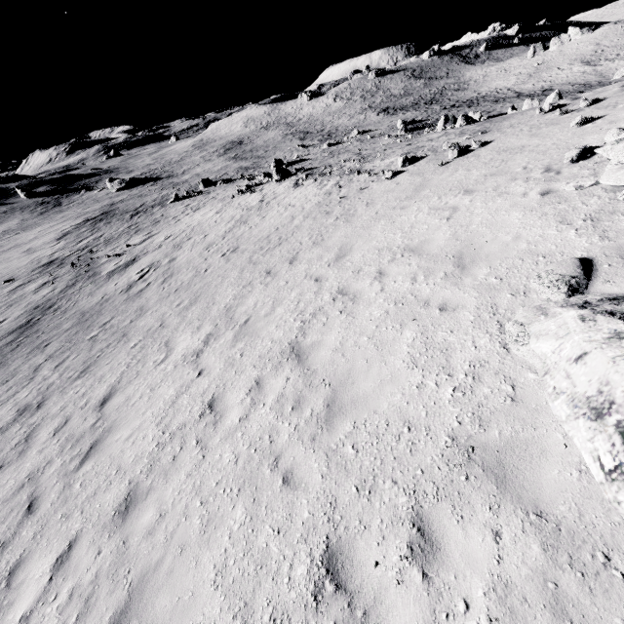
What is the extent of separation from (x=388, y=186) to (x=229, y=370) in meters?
10.6

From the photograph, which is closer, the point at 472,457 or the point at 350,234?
the point at 472,457

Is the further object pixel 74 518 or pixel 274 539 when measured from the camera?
pixel 74 518

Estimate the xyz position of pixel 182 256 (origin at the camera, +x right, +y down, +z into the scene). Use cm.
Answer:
(-717, -306, 1731)

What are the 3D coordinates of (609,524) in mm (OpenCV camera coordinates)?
(2819, 2007, 2953)

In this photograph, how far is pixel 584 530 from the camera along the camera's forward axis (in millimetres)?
3002

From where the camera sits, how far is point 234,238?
16.9m

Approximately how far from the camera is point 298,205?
57.6 feet

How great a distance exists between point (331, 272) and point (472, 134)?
12145mm

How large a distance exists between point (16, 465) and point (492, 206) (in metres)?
13.7

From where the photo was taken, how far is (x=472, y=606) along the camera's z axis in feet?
9.82

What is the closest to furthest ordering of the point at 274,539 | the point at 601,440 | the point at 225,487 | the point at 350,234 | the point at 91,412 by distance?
1. the point at 601,440
2. the point at 274,539
3. the point at 225,487
4. the point at 91,412
5. the point at 350,234

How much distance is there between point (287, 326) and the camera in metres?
8.10

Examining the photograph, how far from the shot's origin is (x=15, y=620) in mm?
4750

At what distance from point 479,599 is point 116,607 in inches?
187

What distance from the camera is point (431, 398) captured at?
4828 mm

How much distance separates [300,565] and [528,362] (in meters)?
4.10

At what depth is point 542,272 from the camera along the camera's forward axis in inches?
217

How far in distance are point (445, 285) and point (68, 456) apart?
9.42m

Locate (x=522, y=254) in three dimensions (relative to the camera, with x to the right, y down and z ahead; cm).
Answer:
(418, -113, 620)

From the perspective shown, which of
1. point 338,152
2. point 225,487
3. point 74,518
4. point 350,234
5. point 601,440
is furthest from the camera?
point 338,152

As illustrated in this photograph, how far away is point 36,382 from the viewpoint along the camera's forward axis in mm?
10773
